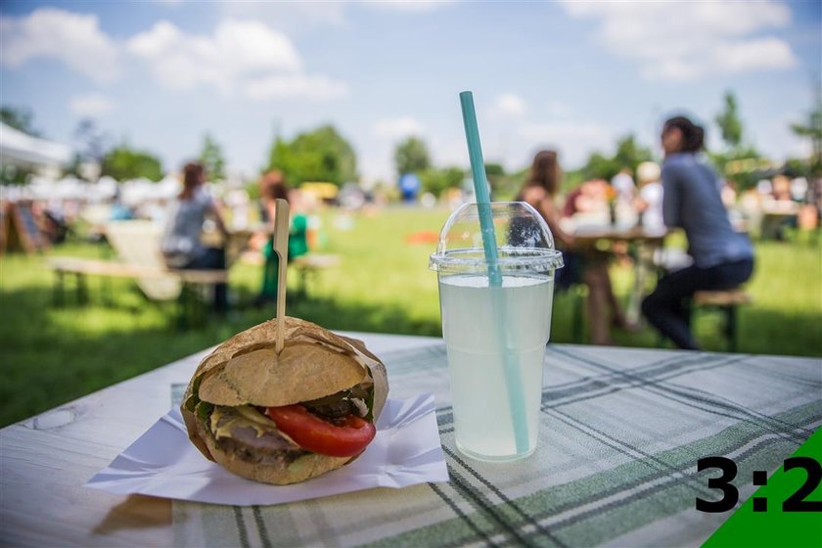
Q1. Which item takes up more length in the real world, the plastic cup or the turquoise straw at pixel (492, 267)?
A1. The turquoise straw.

Q2. Can the hand, opened 7.2 cm, get around the burger? Write 1 for yes and 0 for no.
A2. 0

Q3. Estimate how far the plastic cup at pixel (495, 327) lies from the wooden skewer at pixel (284, 264) in the physical scene.
A3. Roughly 14.0 cm.

Q4. Determine the distance from the brown paper wrapper at pixel (283, 371) to the burger at pixel (285, 401).
A4. Roughly 2.0 cm.

